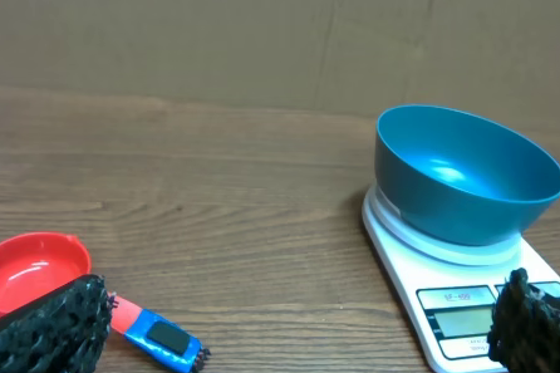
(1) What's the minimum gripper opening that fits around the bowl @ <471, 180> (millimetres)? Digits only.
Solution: 136
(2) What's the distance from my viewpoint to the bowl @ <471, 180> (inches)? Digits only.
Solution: 17.0
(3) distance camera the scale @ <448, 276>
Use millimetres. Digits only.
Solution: 329
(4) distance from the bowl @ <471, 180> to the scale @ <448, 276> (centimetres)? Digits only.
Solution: 13.9
